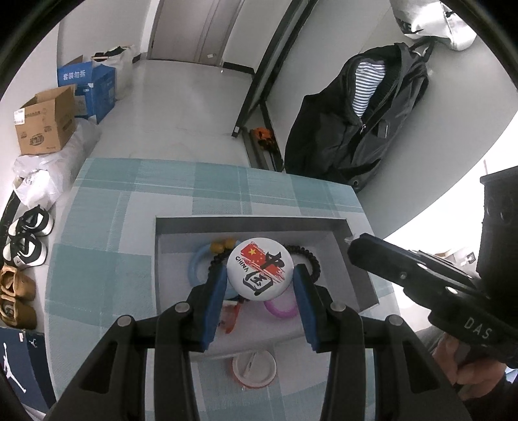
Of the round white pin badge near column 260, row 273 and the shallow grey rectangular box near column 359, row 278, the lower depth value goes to the round white pin badge.
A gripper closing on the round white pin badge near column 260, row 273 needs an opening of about 1.7 inches.
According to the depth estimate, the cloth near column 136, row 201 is 7.4 inches from the camera.
